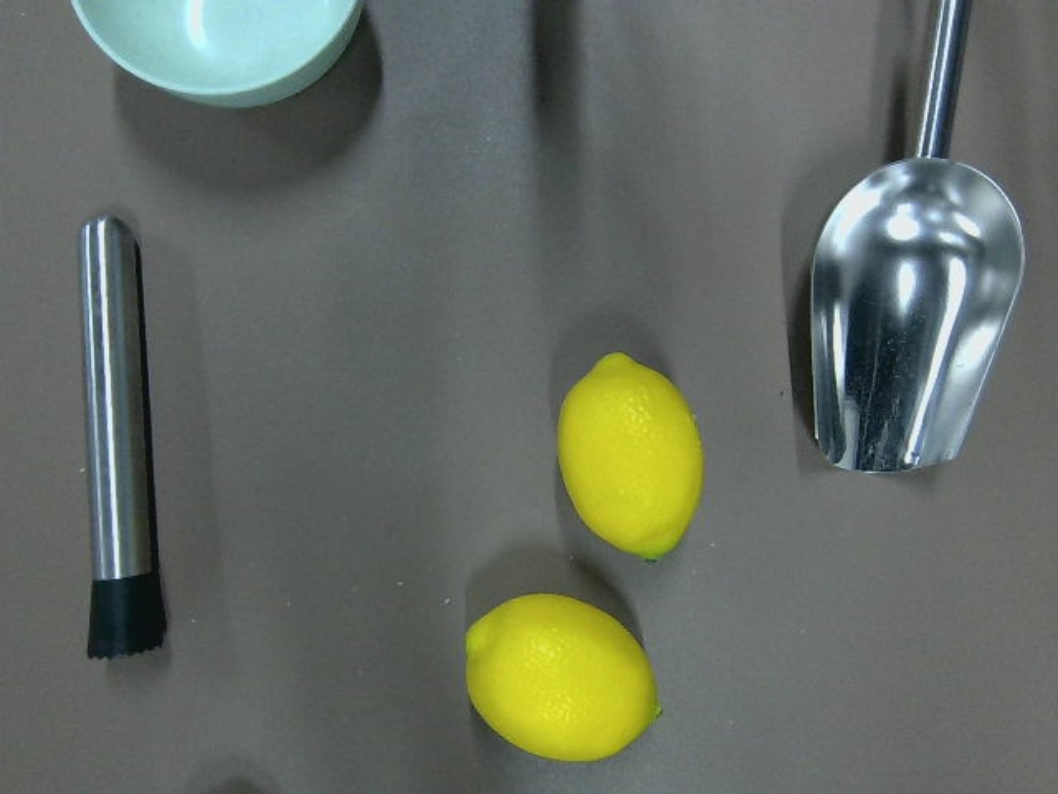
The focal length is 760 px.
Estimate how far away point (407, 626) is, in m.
0.375
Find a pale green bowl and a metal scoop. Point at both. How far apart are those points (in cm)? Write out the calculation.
Pale green bowl: at (228, 53), depth ≈ 38.3 cm
Metal scoop: at (919, 252), depth ≈ 36.1 cm
Offset in the image plane ≈ 35.1 cm
Depth offset = 38.3 - 36.1 = 2.2 cm
Total distance = sqrt(offset in the image plane^2 + depth offset^2) = sqrt(35.1^2 + 2.2^2) = 35.2 cm
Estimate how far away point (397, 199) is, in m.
0.387
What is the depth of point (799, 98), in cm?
39.5
